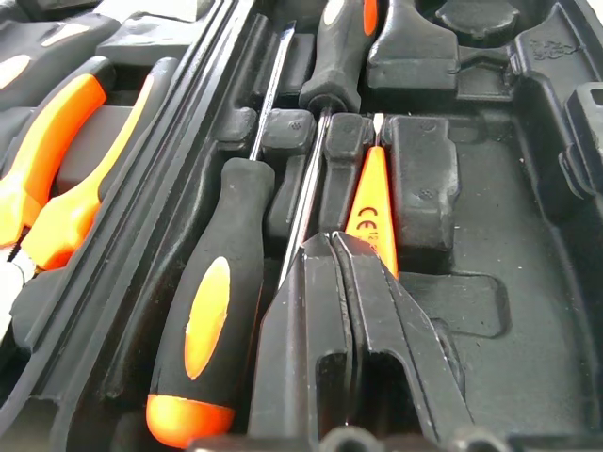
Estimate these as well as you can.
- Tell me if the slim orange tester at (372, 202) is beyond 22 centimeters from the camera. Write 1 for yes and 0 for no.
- 0
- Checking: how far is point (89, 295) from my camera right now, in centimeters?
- 9.8 centimeters
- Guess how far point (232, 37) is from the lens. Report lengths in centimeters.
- 15.4 centimeters
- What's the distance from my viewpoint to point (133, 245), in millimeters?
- 104 millimeters
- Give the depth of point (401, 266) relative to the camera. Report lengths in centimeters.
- 11.2 centimeters
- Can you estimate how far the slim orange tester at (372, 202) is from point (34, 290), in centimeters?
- 9.9 centimeters
